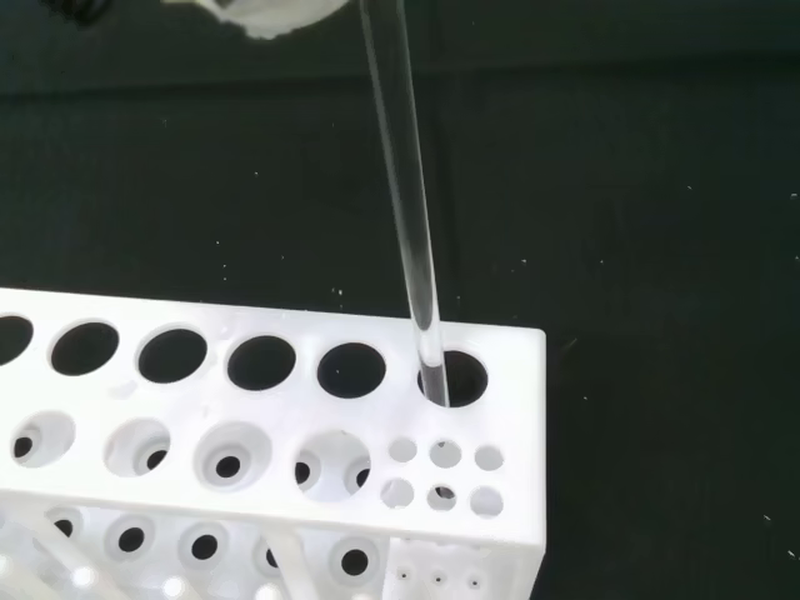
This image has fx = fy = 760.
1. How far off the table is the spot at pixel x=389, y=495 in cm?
8.9 cm.
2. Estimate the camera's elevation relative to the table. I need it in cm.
29.2 cm.
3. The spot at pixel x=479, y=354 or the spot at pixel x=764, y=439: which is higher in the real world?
The spot at pixel x=479, y=354.
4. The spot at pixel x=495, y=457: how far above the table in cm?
9.0 cm.
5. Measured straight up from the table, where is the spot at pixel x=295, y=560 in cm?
5.5 cm.
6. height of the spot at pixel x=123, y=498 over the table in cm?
9.1 cm.
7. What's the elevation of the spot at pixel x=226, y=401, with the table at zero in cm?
9.0 cm.
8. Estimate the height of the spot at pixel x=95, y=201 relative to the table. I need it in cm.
0.0 cm.
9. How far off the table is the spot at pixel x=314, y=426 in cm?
9.1 cm.
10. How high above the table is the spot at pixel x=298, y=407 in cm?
9.1 cm.
